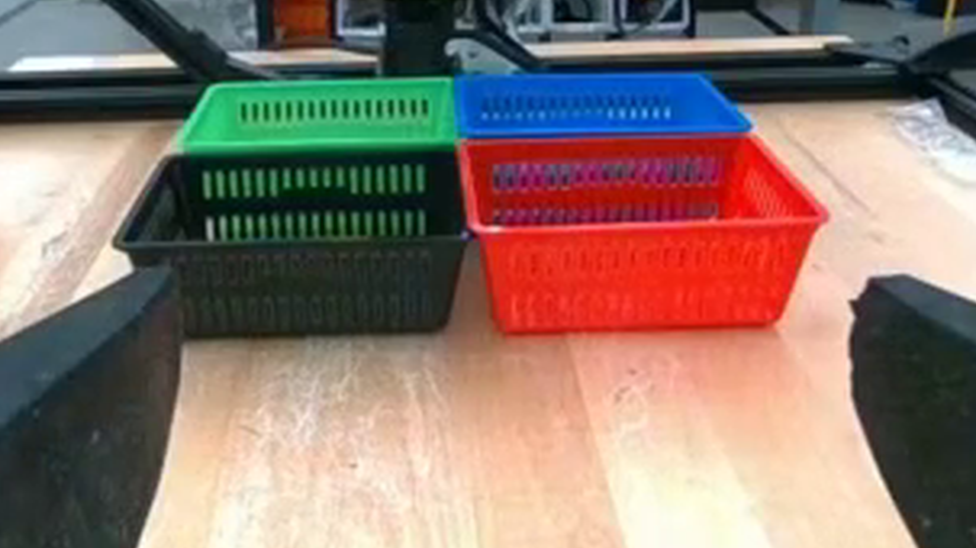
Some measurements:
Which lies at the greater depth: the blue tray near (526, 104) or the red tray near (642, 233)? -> It would be the blue tray.
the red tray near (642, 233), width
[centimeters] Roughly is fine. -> Around 14 cm across.
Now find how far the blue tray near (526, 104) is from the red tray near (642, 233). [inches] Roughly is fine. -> Just about 7 in.
